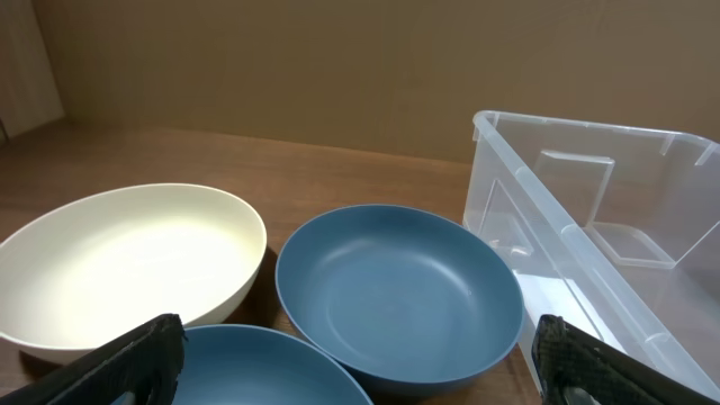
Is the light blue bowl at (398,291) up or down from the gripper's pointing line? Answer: Shift down.
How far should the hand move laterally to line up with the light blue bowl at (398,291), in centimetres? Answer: Just about 3.5 cm to the right.
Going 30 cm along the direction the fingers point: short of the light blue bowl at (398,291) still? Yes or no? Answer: No
